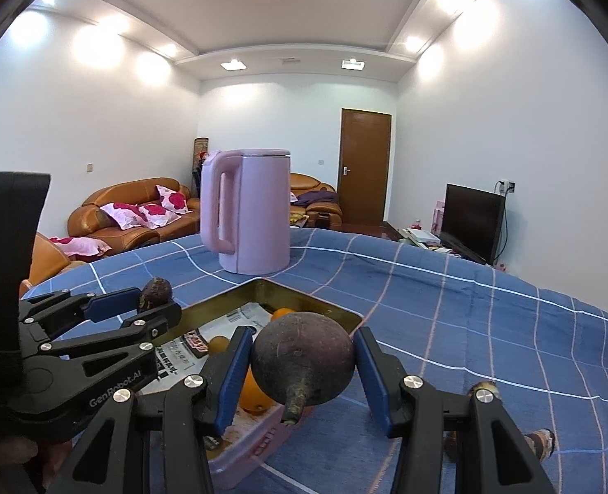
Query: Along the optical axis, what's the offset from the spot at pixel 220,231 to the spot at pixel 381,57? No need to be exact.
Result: Just about 236 cm.
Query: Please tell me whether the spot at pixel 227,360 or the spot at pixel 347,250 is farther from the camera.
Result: the spot at pixel 347,250
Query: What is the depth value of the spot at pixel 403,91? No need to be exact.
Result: Somewhere near 332 cm.
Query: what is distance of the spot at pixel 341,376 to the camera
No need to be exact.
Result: The depth is 9 cm.
